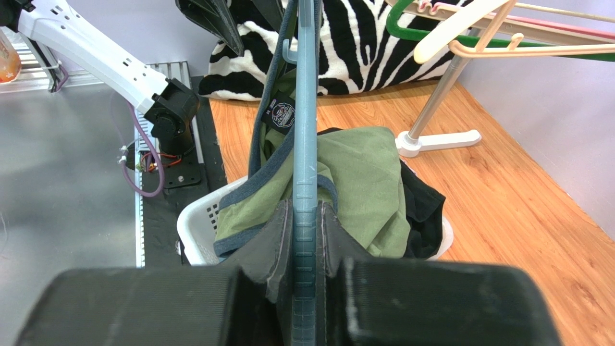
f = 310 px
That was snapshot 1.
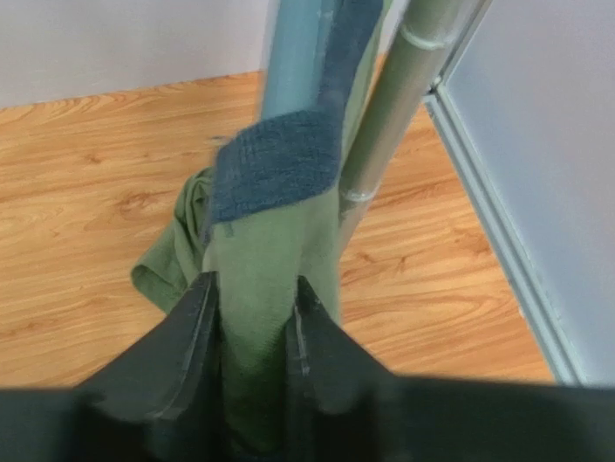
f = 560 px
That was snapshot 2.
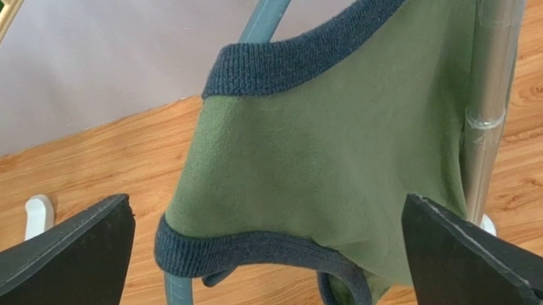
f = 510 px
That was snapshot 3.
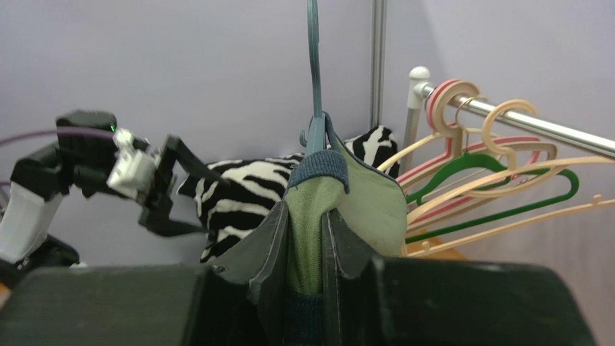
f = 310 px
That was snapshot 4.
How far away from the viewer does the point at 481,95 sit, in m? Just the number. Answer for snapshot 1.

0.845

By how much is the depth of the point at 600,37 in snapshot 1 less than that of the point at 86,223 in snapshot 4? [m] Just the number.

0.442

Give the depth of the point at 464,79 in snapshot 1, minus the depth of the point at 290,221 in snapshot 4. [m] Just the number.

0.758

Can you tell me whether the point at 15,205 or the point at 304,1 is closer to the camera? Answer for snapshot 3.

point at 304,1

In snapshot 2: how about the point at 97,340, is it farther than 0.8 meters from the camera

No.

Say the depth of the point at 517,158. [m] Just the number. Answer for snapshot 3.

0.579

